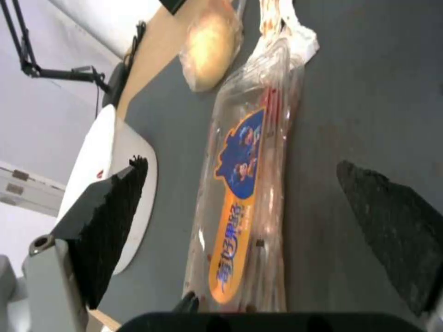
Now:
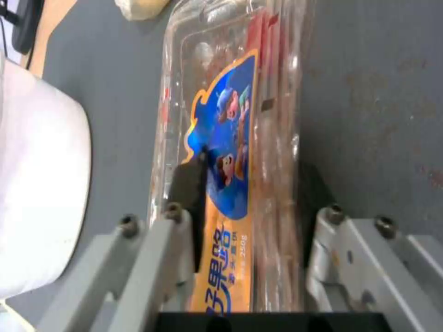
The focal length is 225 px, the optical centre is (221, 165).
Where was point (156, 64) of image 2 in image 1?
[207, 119]
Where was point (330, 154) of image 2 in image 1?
[307, 167]
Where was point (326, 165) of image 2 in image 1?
[304, 174]
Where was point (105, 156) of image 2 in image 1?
[167, 179]
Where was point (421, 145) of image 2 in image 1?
[351, 159]
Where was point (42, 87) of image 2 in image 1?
[132, 131]
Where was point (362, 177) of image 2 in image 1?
[322, 179]
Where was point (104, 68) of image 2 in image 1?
[171, 122]
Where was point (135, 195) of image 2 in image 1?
[187, 203]
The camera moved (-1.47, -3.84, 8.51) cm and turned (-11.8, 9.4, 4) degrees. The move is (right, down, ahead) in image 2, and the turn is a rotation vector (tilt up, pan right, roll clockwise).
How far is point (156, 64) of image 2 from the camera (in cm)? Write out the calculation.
In image 1: (207, 119)
Lens distortion: small, but non-square pixels can throw off triangulation
Depth by eye ≈ 21.0 cm
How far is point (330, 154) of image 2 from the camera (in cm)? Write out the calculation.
In image 1: (307, 167)
Lens distortion: small
Without the rotation = (307, 167) rotated by (11.8, -9.4, -4) degrees = (266, 116)
Shift in x = 266 - 330 = -64 px
Pixels from centre = 266 - 221 = 45 px
Depth = (focal length × move right - pixels from centre × move ahead) / shift = (225 × (-1.47) - 45 × 8.51) / (-64) = (-330.75 - 382.95) / (-64) = -713.7 / (-64) = 11.2 cm
